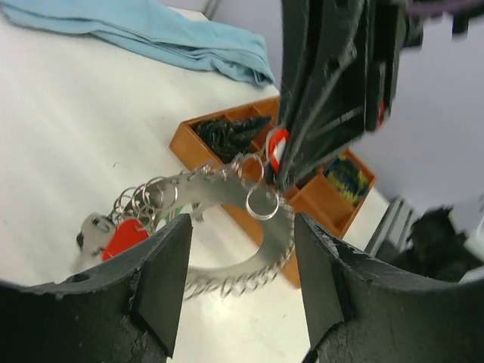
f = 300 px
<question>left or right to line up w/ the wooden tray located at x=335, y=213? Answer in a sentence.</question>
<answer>From the hand's current position, the wooden tray located at x=335, y=213 is to the right.</answer>
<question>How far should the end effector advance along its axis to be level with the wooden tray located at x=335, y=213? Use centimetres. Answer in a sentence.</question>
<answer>The remaining forward travel before the fingers are even with the wooden tray located at x=335, y=213 is 19 centimetres.</answer>
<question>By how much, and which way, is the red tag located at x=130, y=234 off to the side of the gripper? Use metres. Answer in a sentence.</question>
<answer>Measured left/right from the fingertips, the red tag located at x=130, y=234 sits 0.07 metres to the left.</answer>
